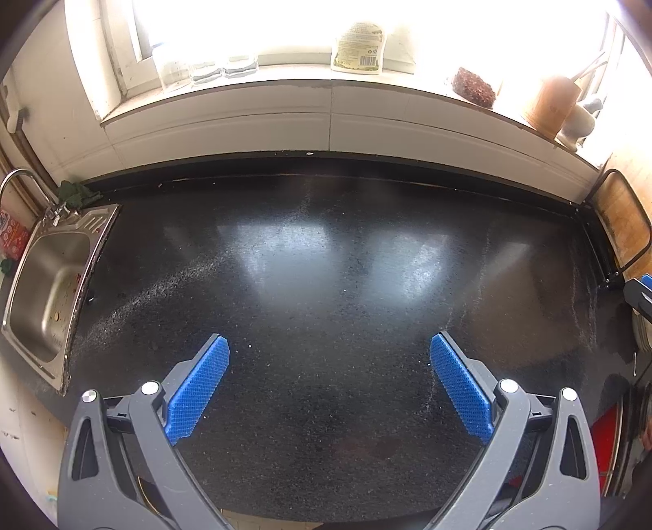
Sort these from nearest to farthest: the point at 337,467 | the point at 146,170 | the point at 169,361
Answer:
the point at 337,467 → the point at 169,361 → the point at 146,170

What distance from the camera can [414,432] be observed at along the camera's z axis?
0.227 metres

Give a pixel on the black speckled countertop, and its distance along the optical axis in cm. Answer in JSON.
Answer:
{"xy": [326, 253], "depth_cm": 34.2}

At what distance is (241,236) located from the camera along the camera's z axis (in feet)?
1.154

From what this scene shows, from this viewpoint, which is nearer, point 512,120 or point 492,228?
point 512,120

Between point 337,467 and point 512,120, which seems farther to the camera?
point 512,120

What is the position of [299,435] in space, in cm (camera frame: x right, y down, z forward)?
(-2.9, 18.0, 22.6)

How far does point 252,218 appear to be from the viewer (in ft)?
1.212

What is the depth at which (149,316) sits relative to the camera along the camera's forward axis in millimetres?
281

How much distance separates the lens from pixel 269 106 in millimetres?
306

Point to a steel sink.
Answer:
[49, 281]

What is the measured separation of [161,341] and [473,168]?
56.6cm

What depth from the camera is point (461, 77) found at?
0.262m

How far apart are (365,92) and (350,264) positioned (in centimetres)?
24.6

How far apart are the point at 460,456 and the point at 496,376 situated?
0.117 meters

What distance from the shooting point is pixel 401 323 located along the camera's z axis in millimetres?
295

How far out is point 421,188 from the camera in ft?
1.373

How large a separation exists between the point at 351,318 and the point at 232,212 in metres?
0.246

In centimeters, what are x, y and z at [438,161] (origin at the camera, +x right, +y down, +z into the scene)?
(19.2, -18.3, 37.5)
